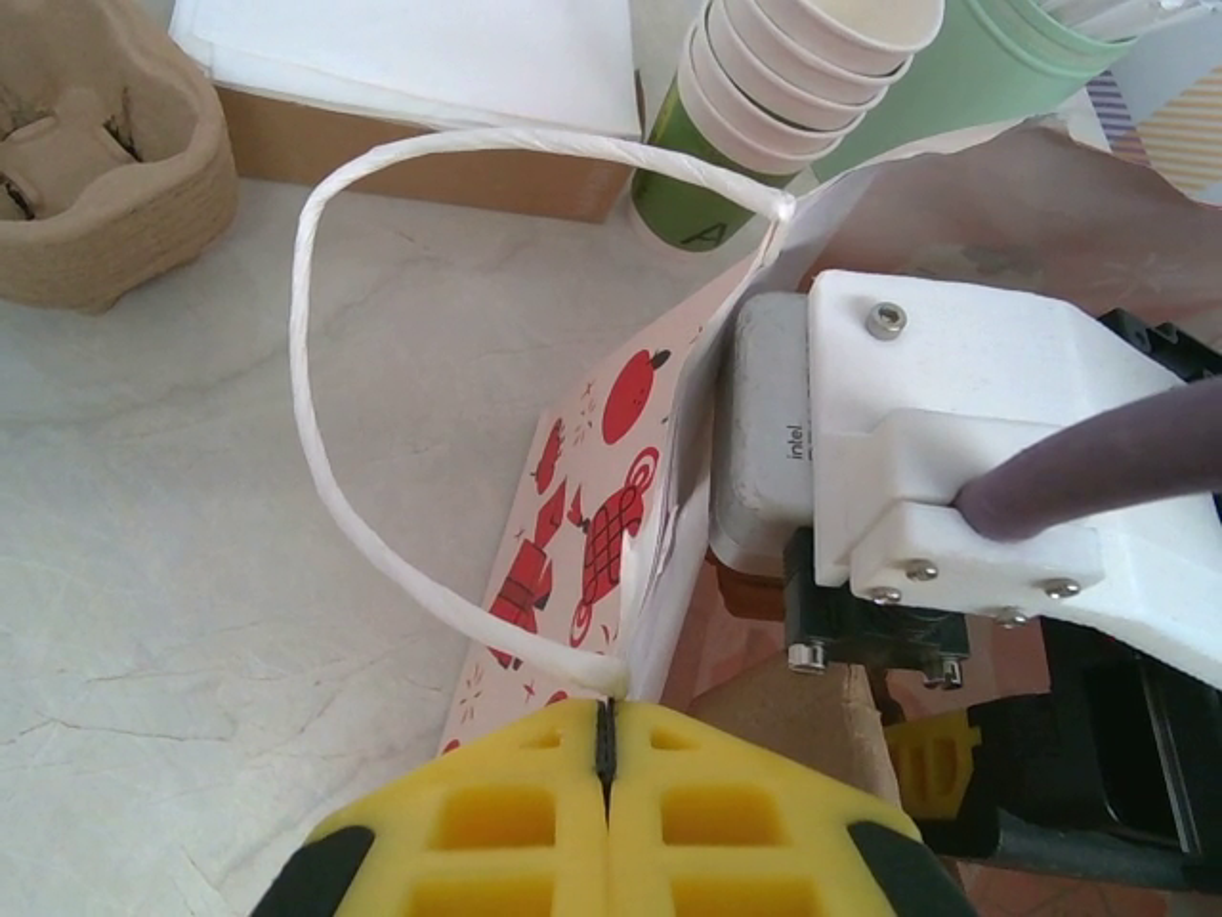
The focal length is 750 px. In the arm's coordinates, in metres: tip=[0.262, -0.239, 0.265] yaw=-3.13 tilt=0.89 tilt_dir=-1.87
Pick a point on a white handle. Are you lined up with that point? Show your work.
White handle: pixel (600, 673)
Where the gripper would land if lowered vertically: (389, 754)
Offset right in the picture ≈ 0.002 m
Offset up in the picture ≈ 0.009 m
Picture right, in the arm's axes = (cos(yaw), sin(yaw)) = (cos(-3.13), sin(-3.13)) = (-1.000, -0.012)
Picture up, in the arm's axes = (-sin(yaw), cos(yaw)) = (0.012, -1.000)
Move = offset right * picture right + offset up * picture up = 0.002 * (-1.000, -0.012) + 0.009 * (0.012, -1.000) = (-0.002, -0.009) m
Target = tip + move = (0.262, -0.239) + (-0.002, -0.009) = (0.260, -0.248) m
Length of the move = sqrt((-0.002)^2 + (-0.009)^2) = 0.009 m
Lined up (within 0.02 m)? 0.009 < 0.02, so yes
